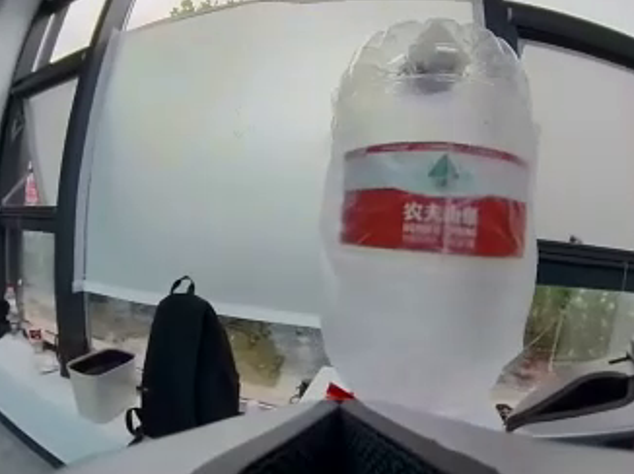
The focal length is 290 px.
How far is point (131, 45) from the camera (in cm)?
103.8
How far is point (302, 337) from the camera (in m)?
1.087
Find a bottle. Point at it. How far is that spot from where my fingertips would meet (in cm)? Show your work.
Where the fingertips would meet: pixel (360, 395), depth ≈ 11.0 cm
Bottle: pixel (426, 220), depth ≈ 25.1 cm
Ahead = object depth - fingertip depth = 25.1 - 11.0 = 14.1 cm
Right of the fingertips ≈ 6.8 cm
Down from the fingertips ≈ -8.9 cm
Distance = √(ahead² + right² + down²) = √(14.1² + 6.8² + (-8.9)²) = 18.0 cm
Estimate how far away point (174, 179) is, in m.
1.034
